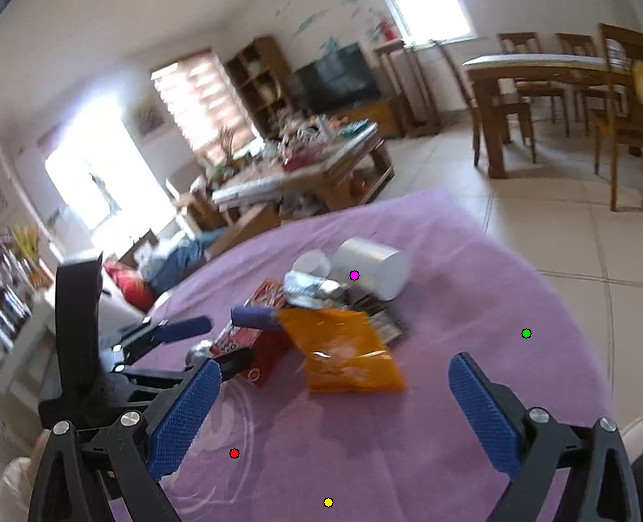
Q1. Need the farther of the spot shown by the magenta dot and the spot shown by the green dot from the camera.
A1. the spot shown by the magenta dot

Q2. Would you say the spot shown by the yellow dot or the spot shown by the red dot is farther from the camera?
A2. the spot shown by the red dot

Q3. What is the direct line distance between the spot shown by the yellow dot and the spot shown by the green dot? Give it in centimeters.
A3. 14.3cm

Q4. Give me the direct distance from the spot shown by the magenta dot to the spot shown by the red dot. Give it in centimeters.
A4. 15.4cm

